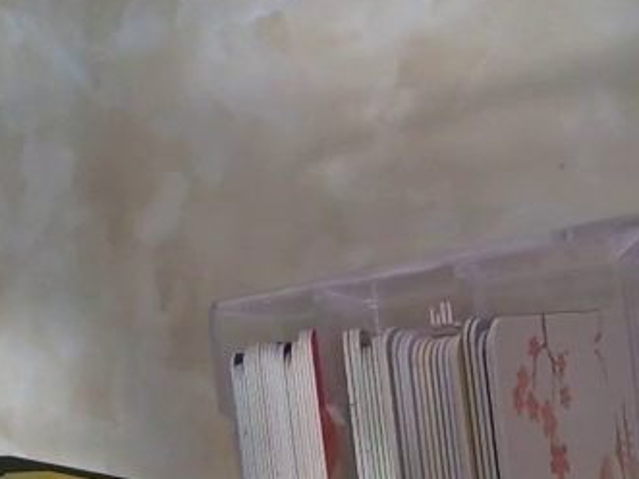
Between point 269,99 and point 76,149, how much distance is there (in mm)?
81

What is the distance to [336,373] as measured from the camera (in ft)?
0.42

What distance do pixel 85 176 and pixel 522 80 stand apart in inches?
5.90

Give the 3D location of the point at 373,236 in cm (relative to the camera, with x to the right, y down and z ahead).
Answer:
(1.4, 0.0, 19.7)

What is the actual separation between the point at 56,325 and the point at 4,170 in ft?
0.20

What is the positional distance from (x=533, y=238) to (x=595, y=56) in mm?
42

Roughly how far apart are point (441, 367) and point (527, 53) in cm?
9.7

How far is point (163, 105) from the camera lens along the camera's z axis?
24.4 cm

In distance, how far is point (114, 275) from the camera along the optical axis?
0.828ft

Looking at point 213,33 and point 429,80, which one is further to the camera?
point 213,33

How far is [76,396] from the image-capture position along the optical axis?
0.855 ft

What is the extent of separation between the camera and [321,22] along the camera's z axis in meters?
0.21

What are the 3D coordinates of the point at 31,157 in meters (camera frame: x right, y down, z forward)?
(-0.097, -0.027, 0.279)

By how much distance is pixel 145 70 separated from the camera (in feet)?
0.82

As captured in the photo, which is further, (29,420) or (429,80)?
(29,420)

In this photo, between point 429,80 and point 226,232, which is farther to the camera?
point 226,232

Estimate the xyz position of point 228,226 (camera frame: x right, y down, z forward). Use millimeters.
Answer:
(-25, -3, 226)

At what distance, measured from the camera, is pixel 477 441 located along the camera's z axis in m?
0.10

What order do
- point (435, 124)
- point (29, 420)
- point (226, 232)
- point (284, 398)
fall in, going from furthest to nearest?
1. point (29, 420)
2. point (226, 232)
3. point (435, 124)
4. point (284, 398)

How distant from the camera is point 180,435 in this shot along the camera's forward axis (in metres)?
0.23

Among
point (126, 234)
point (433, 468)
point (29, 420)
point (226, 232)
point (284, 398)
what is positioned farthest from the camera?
point (29, 420)

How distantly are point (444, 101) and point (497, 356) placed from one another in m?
0.10

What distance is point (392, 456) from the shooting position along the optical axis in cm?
11.1
